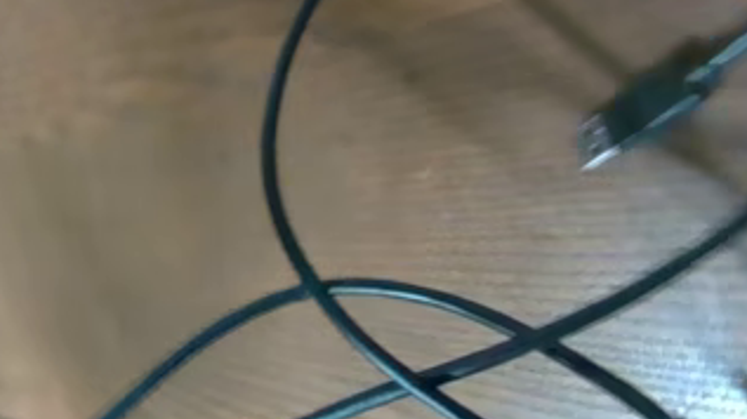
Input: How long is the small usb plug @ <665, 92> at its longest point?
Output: 4 centimetres
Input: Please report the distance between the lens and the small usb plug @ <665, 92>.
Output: 21 centimetres
